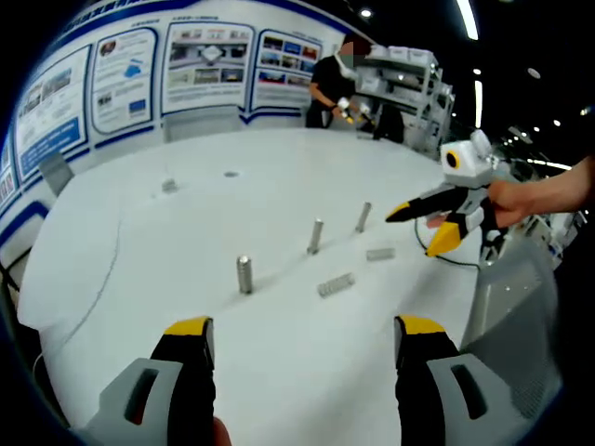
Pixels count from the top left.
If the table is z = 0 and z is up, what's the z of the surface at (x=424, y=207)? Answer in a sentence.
Its height is 97mm.
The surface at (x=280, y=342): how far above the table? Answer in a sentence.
It's 0mm up.
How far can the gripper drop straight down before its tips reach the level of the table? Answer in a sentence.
The tips are 93mm up.
